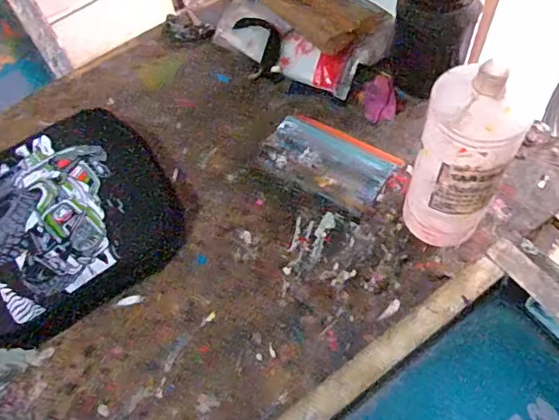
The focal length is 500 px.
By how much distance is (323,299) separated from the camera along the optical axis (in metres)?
0.550

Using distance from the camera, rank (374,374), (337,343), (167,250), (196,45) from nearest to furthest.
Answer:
(374,374)
(337,343)
(167,250)
(196,45)

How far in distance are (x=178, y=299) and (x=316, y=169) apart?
0.223 m

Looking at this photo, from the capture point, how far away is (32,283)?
552 millimetres

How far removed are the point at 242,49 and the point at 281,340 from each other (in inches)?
17.15

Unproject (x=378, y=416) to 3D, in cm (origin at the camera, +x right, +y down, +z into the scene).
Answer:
(9.5, 19.9, 48.8)

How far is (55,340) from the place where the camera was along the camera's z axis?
551mm

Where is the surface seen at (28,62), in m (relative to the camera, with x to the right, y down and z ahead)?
(-0.677, -0.396, 1.318)

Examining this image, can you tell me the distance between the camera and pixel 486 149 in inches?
16.12

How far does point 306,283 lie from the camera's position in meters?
0.561

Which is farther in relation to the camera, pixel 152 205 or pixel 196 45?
pixel 196 45

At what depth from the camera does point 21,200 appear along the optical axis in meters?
0.612

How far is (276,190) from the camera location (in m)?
0.616

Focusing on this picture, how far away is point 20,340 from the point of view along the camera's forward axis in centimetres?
53.5

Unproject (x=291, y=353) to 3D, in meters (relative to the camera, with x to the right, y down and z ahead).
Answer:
(0.012, 0.150, 0.526)

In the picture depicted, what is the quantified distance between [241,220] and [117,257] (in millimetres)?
150

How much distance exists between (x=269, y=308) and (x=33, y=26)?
1150 mm

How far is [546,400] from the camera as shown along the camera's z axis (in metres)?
0.477

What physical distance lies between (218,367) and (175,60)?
471 mm

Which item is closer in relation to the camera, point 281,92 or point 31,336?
point 31,336

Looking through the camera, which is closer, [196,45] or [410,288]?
[410,288]

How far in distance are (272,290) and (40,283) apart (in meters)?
0.259

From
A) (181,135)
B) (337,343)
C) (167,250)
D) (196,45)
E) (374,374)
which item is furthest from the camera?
(196,45)
